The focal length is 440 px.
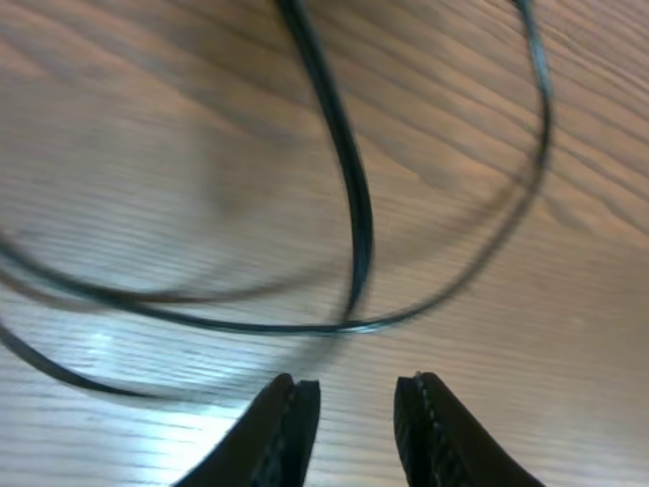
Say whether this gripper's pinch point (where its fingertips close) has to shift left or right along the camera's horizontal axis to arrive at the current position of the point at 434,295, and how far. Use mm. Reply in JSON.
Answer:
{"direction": "right", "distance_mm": 53}

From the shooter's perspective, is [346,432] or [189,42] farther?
[346,432]

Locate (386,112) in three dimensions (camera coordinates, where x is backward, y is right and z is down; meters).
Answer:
(-0.205, 0.029, -0.061)

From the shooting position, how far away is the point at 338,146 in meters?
0.203

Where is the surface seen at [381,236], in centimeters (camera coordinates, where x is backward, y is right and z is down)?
(-21.5, 2.9, -0.4)

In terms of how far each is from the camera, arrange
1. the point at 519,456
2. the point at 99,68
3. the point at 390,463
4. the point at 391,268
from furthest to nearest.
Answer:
1. the point at 519,456
2. the point at 390,463
3. the point at 391,268
4. the point at 99,68

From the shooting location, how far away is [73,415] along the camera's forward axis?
0.195 meters

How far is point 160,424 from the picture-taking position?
0.671 ft

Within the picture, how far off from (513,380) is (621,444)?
11.4cm

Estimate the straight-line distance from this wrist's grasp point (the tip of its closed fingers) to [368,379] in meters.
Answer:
0.138

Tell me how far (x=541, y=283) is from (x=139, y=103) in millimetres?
223

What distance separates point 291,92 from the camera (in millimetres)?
193

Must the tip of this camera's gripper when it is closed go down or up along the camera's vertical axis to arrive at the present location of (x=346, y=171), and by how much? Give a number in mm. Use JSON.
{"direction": "up", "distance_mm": 68}

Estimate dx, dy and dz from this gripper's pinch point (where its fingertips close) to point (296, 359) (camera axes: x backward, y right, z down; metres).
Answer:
(-0.121, -0.019, 0.022)

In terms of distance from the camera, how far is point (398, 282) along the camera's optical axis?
222 mm

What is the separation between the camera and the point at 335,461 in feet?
0.758

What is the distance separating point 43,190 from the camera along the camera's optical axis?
0.583ft

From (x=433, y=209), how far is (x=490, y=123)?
53 millimetres

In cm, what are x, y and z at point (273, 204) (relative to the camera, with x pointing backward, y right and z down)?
(-20.0, -2.2, -1.7)

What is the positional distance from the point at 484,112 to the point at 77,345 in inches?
8.52

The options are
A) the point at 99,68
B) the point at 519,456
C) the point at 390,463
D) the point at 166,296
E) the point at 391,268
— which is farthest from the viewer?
the point at 519,456

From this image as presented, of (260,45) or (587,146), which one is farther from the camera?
(587,146)

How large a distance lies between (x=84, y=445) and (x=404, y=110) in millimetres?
209

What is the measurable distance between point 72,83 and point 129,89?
0.065ft

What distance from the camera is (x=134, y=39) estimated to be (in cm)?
17.6

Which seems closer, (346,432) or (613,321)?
(346,432)

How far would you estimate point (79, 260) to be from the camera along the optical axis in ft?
0.607
